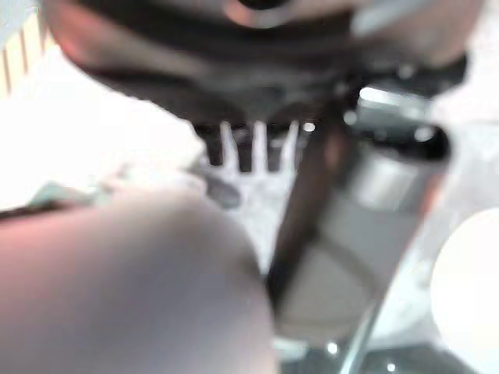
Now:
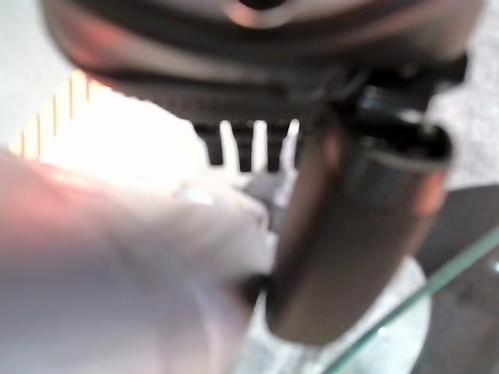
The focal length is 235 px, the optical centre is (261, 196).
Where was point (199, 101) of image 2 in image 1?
on the gripper
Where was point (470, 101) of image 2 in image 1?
hidden
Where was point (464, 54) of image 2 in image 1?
on the gripper
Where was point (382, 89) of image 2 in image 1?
on the gripper
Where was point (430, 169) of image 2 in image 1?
on the gripper
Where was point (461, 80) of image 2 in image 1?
on the gripper
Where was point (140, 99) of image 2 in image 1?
on the gripper
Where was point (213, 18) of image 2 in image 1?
on the gripper
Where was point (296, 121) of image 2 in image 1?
on the gripper
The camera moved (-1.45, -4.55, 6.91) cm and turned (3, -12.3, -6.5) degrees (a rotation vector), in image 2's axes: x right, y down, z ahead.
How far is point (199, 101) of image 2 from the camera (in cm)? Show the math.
Match in image 1: it moves with the camera, so can't triangulate
Depth by eye ≈ 6.0 cm
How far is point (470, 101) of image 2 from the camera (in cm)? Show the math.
Match in image 1: hidden, so can't triangulate
Depth by eye ≈ 47.6 cm
